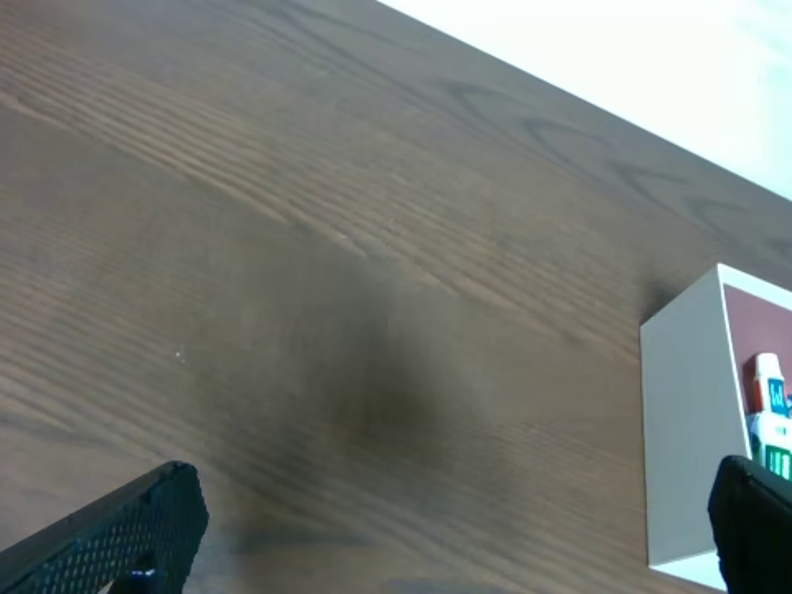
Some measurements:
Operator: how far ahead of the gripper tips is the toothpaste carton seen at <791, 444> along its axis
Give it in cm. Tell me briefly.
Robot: Roughly 22 cm.
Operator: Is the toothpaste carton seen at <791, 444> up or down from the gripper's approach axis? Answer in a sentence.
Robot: It's down in the gripper's frame.
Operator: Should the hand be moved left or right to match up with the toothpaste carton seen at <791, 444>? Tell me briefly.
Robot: Going by the photo, right.
